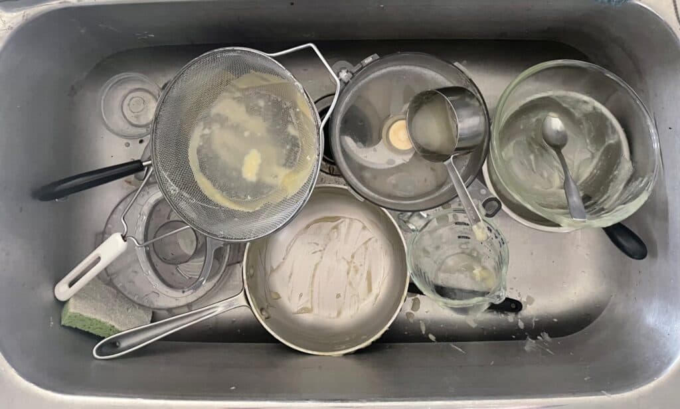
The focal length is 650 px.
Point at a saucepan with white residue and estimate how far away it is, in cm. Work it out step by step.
Location: (310, 281)
Endpoints: (95, 356), (405, 245)
Size in pixels = √((405 − 95)² + (356 − 245)²) = 329 px
Physical size ≈ 39.9 cm
Distance = focal length × physical size ÷ size in pixels = 650 × 39.9 ÷ 329 = 78.8 cm
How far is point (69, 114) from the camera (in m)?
0.794
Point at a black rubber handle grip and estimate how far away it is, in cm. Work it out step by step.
Location: (492, 307)
Endpoints: (408, 289), (523, 307)
Size in pixels = √((523 − 408)² + (307 − 289)²) = 116 px
Physical size ≈ 13.9 cm
Distance = focal length × physical size ÷ size in pixels = 650 × 13.9 ÷ 116 = 77.9 cm
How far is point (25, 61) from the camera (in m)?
0.712
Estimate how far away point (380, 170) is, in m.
0.764
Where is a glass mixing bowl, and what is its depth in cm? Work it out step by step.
Location: (590, 147)
Endpoints: (504, 92), (648, 194)
Size in pixels = √((648 − 504)² + (194 − 92)²) = 176 px
Physical size ≈ 19.7 cm
Distance = focal length × physical size ÷ size in pixels = 650 × 19.7 ÷ 176 = 72.8 cm
